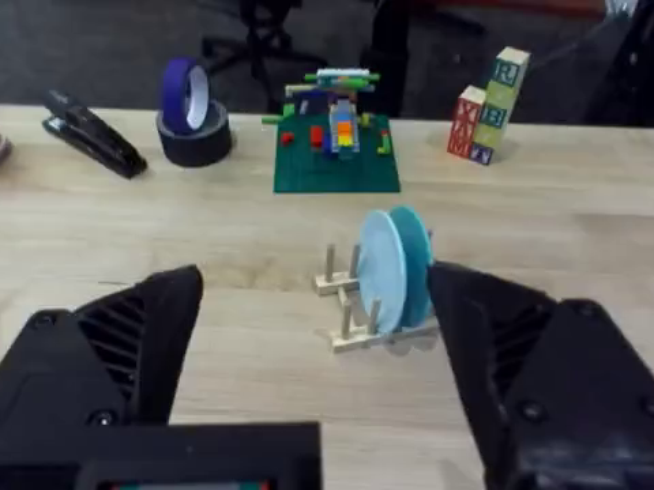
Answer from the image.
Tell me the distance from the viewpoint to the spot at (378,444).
approximately 429 millimetres
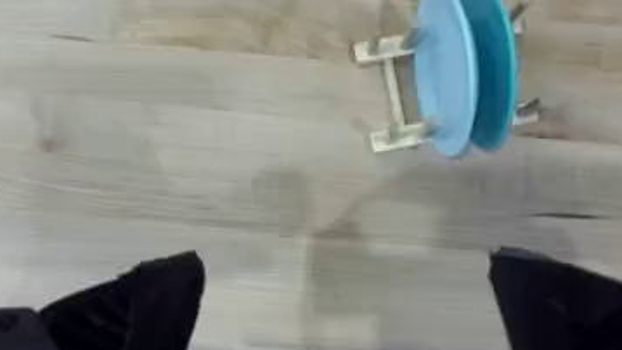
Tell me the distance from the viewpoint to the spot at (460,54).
approximately 389 millimetres
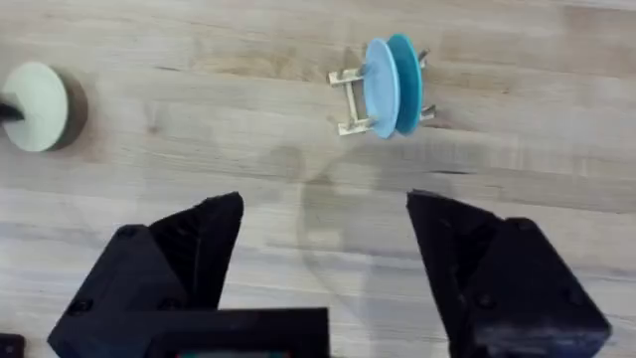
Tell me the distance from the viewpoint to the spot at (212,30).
approximately 490 millimetres
